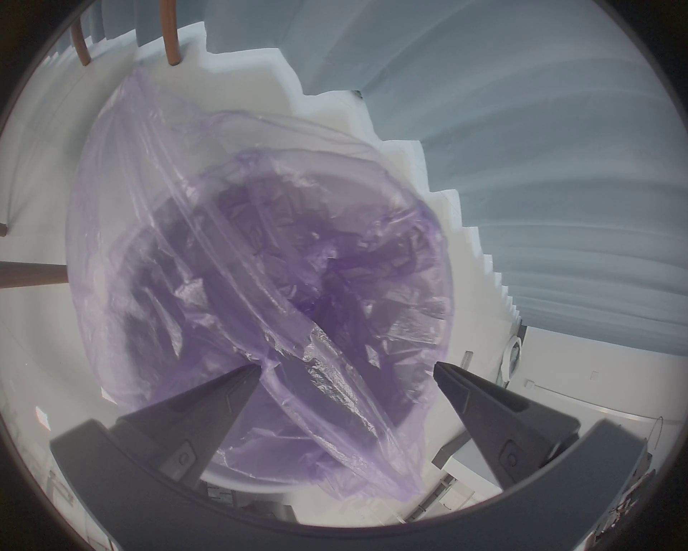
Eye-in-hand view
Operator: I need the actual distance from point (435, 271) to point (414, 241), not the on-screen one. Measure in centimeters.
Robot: 3.3 cm
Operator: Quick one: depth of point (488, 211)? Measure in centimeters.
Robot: 44.7 cm
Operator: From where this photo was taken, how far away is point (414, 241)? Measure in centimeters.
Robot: 12.2 cm
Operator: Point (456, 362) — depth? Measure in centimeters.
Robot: 69.9 cm
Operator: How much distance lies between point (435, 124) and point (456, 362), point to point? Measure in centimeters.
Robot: 86.3 cm
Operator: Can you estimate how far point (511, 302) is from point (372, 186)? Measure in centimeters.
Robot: 160.1 cm
